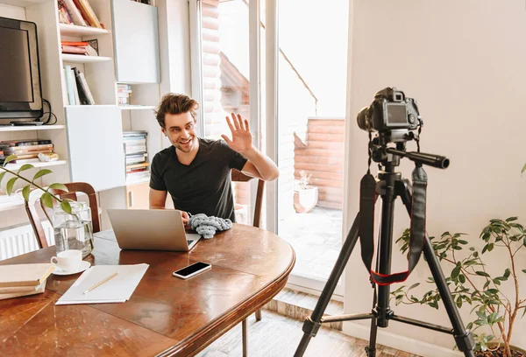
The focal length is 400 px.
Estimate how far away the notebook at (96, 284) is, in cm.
117.8
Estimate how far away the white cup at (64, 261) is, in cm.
127.2
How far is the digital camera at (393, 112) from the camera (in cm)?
117.4
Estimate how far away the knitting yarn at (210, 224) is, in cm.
164.3
